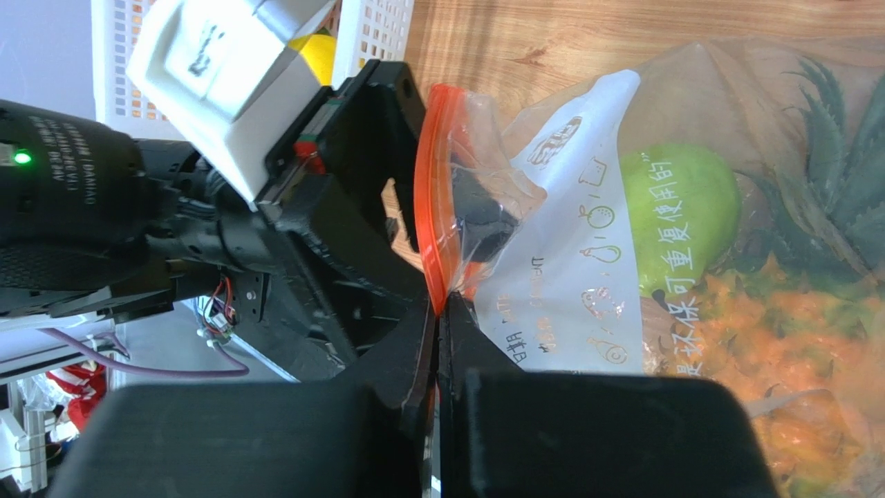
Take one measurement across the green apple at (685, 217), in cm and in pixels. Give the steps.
Physical span ≈ 7.9 cm
Edges: (674, 144), (696, 281)
Apparent span = √((696 − 674)² + (281 − 144)²) = 139 px
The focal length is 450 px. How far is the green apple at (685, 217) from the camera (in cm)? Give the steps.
Depth = focal length × physical span / apparent span = 450 × 7.9 / 139 = 25.6 cm
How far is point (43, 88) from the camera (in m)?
0.602
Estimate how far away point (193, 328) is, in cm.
61.8
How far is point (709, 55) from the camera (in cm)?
24.8
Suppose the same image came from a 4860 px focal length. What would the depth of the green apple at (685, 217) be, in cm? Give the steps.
Depth = focal length × physical span / apparent span = 4860 × 7.9 / 139 = 276.2 cm
